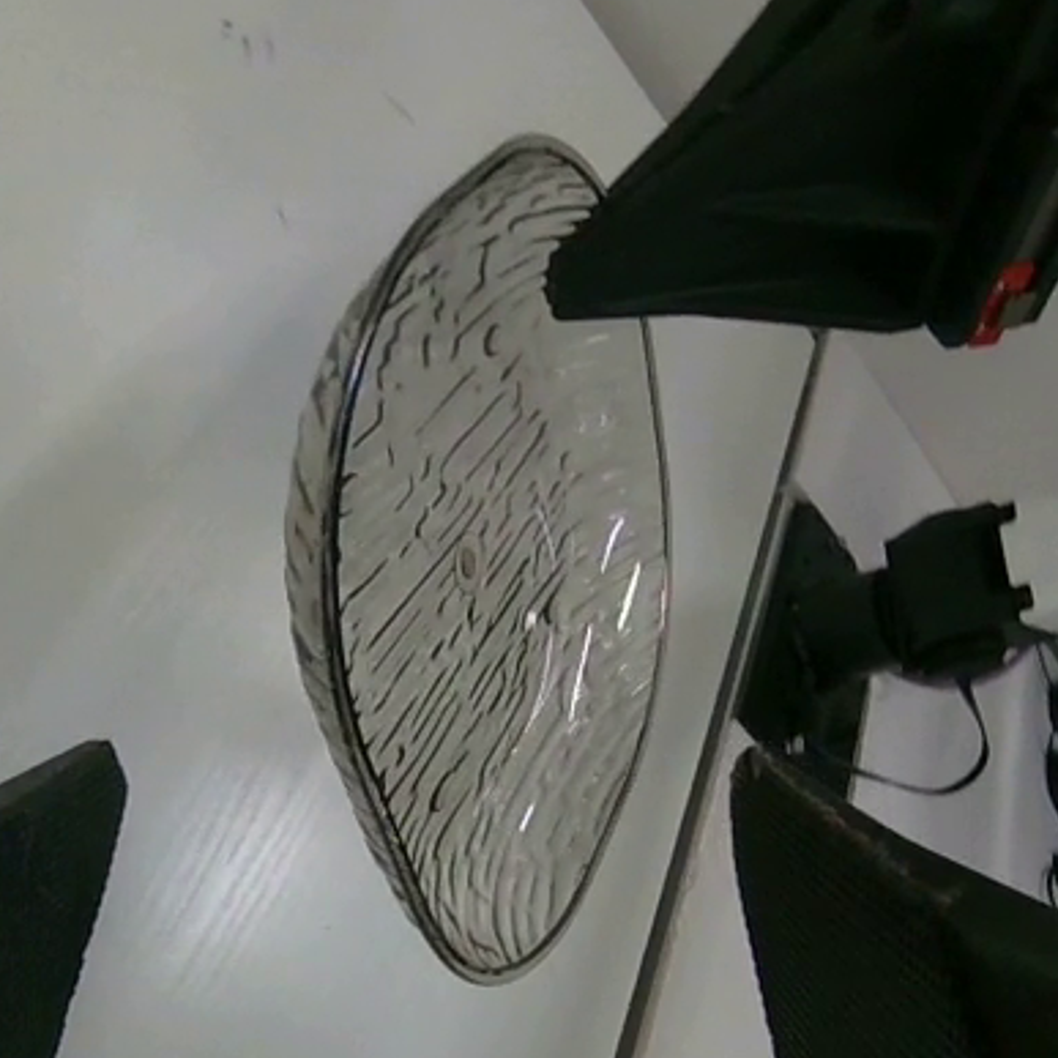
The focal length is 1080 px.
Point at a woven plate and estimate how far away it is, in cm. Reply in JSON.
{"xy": [477, 518], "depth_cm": 21.0}
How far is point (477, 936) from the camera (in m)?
0.192
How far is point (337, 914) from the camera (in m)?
0.397
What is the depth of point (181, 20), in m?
0.448
